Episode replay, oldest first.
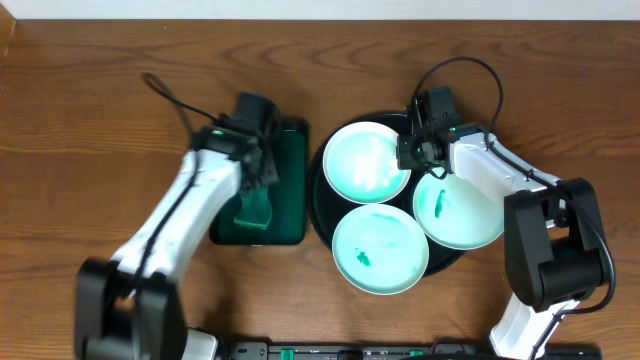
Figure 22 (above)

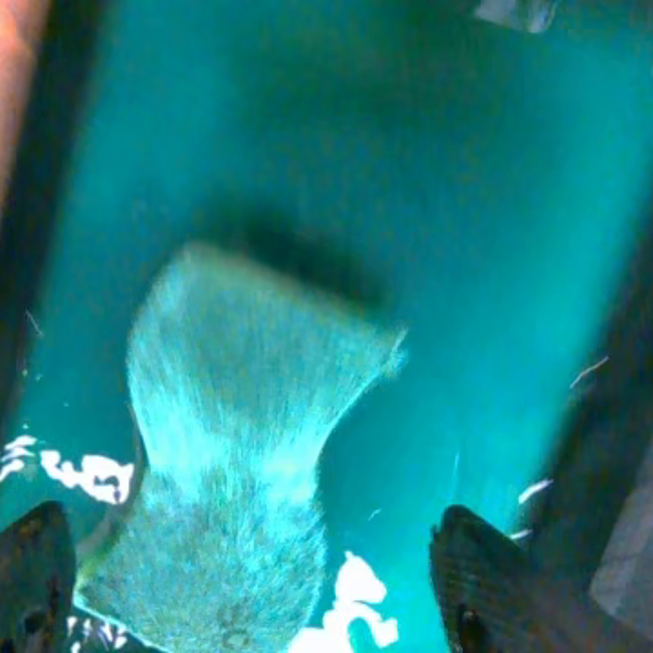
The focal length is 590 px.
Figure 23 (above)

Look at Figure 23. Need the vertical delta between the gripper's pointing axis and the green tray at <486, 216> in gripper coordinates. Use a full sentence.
In the tool frame, the up-or-down offset from the tool line to the green tray at <486, 216> is 23 mm up.
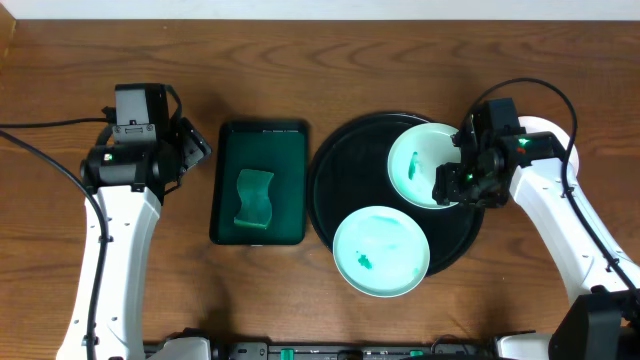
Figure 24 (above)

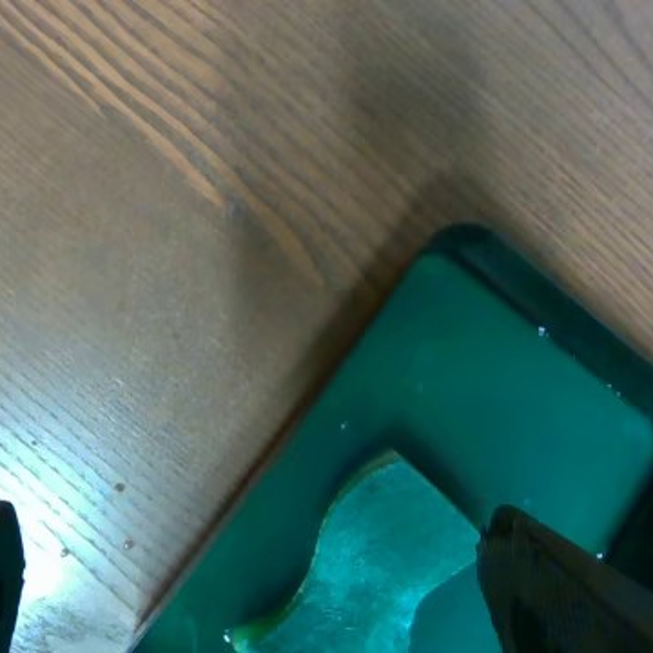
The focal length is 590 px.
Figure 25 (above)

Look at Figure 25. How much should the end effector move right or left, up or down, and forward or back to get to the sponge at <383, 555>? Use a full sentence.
The hand-frame displacement from the fingertips to the sponge at <383, 555> is 59 mm to the right, 136 mm down and 122 mm forward.
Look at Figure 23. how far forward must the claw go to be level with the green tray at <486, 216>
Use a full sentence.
The approach depth from the fingertips to the green tray at <486, 216> is about 108 mm.
